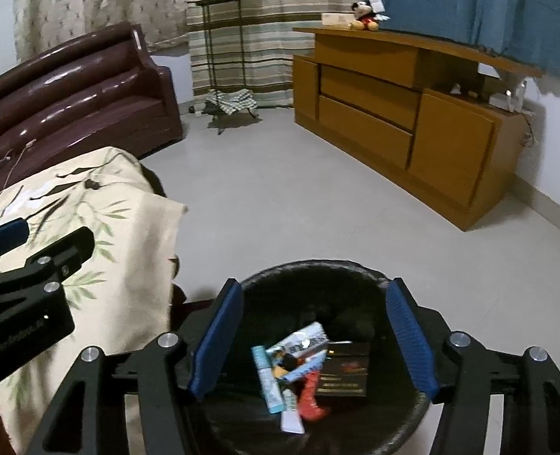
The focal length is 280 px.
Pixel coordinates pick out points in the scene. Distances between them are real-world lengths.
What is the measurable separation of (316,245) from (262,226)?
24.1 centimetres

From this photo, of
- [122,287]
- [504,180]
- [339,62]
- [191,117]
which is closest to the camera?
[122,287]

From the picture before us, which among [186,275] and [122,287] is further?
[186,275]

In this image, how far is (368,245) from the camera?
1009mm

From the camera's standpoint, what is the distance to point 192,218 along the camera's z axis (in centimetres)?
122.1

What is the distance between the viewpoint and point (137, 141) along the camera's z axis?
1624mm

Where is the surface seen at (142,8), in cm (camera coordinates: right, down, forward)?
(-119.6, -172.4, 159.4)

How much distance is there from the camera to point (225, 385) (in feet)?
0.927

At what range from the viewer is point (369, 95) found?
1.156 meters

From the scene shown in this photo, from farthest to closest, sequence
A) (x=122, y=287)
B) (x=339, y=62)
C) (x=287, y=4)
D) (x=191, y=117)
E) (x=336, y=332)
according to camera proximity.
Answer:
1. (x=191, y=117)
2. (x=287, y=4)
3. (x=339, y=62)
4. (x=336, y=332)
5. (x=122, y=287)

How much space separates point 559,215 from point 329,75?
1430mm

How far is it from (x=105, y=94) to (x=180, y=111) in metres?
0.780

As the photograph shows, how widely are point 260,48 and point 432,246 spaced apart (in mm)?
1797

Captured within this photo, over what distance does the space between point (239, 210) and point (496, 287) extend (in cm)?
107.7

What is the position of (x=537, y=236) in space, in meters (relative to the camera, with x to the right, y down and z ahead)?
(1.162, 0.059, 0.900)

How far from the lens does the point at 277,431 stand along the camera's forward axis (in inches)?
9.85

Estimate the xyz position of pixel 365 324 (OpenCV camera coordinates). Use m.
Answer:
(0.105, 0.123, 0.332)

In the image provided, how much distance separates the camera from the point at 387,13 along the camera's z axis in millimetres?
1284

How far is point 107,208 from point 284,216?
930mm

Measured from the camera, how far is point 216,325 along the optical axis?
8.8 cm

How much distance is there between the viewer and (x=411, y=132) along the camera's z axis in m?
1.039

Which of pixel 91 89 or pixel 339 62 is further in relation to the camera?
pixel 91 89

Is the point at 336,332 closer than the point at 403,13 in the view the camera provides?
Yes
